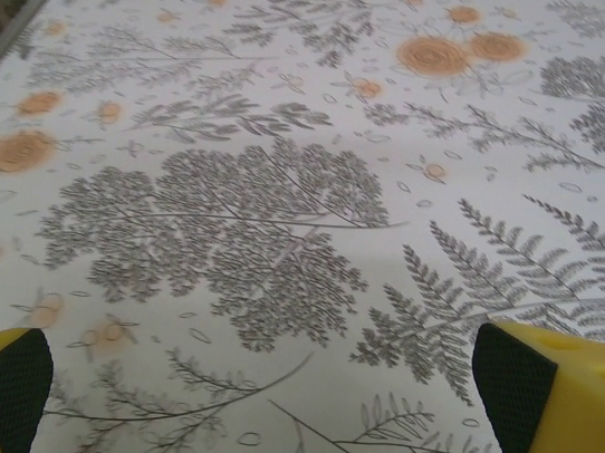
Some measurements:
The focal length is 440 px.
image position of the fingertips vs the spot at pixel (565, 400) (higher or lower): Higher.
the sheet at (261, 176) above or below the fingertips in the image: Above.
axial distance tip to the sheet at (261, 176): 12.1 cm.
